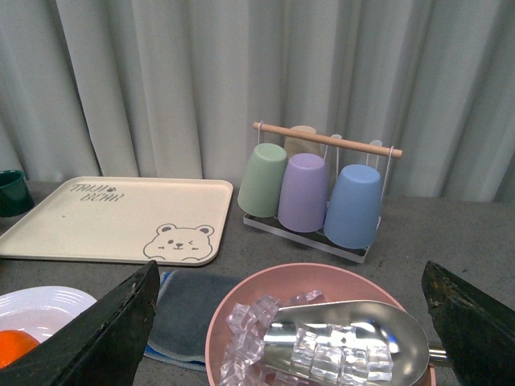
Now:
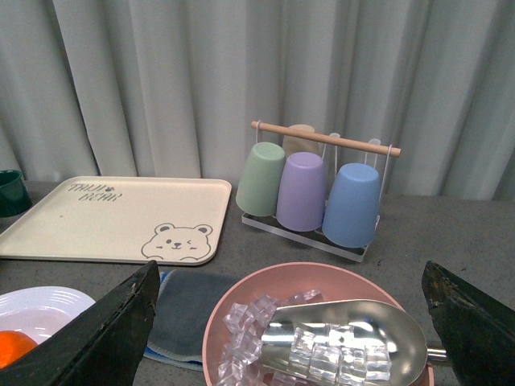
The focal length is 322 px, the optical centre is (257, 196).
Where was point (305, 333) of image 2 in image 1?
[307, 333]
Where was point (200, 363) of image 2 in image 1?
[203, 364]
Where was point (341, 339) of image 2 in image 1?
[343, 340]
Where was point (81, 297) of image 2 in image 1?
[84, 296]
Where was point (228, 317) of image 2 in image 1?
[230, 317]
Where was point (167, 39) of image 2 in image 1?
[170, 40]
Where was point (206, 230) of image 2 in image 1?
[208, 230]
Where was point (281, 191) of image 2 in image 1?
[283, 192]
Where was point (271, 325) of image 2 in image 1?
[273, 325]
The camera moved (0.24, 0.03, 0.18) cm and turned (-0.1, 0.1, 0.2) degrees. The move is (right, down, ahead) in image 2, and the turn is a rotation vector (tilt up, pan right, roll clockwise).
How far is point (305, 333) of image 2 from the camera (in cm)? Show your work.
In image 1: (307, 333)
Lens distortion: small
With the camera's turn undone = (307, 333) rotated by (0.1, -0.1, -0.2) degrees = (307, 332)
Disparity in x = 307 - 305 = 2 px, too small to triangulate
Estimated depth ≈ 30.5 cm
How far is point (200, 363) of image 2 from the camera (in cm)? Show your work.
In image 1: (203, 364)
Lens distortion: small
With the camera's turn undone = (203, 364) rotated by (0.1, -0.1, -0.2) degrees = (203, 364)
Disparity in x = 203 - 200 = 3 px, too small to triangulate
Estimated depth ≈ 36.2 cm
